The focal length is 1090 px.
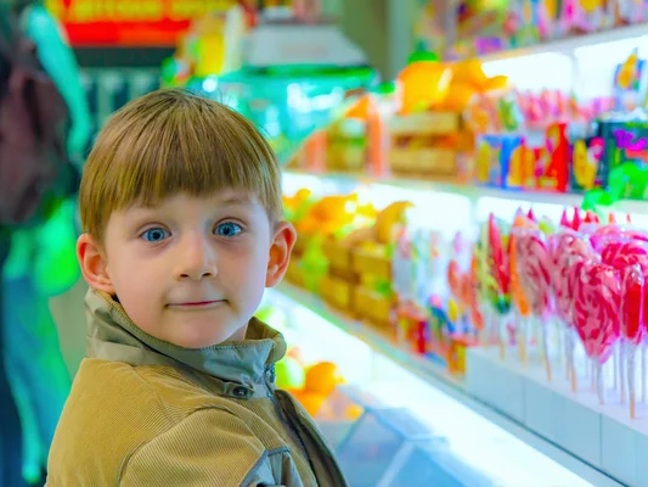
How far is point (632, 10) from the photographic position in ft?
7.56

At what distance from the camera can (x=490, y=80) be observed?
3218 millimetres

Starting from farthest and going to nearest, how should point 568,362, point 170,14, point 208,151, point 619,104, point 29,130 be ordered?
point 170,14
point 29,130
point 619,104
point 568,362
point 208,151

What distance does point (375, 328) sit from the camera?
134 inches

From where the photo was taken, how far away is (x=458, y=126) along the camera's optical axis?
124 inches

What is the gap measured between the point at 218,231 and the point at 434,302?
5.30 ft

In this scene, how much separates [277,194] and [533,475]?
89 centimetres

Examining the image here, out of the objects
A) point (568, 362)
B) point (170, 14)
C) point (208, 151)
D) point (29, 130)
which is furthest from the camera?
point (170, 14)

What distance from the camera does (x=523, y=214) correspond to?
240 centimetres

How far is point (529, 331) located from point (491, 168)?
482 mm

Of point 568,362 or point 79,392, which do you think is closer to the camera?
point 79,392

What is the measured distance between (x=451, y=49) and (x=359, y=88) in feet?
3.15

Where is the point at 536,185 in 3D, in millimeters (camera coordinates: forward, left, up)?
(2540, -498, 135)

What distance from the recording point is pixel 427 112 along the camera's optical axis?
3.32 meters

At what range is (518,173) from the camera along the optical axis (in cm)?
264

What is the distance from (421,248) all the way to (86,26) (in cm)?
605

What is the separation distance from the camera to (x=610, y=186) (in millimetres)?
2152

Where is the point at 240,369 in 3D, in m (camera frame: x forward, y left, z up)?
(1.50, 0.12, -0.17)

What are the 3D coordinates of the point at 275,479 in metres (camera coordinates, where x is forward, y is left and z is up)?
(1.36, 0.06, -0.29)

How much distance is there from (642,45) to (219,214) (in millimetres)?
1466

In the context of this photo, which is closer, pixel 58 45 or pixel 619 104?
pixel 619 104

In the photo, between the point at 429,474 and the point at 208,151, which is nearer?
the point at 208,151

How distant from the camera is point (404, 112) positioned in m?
3.61
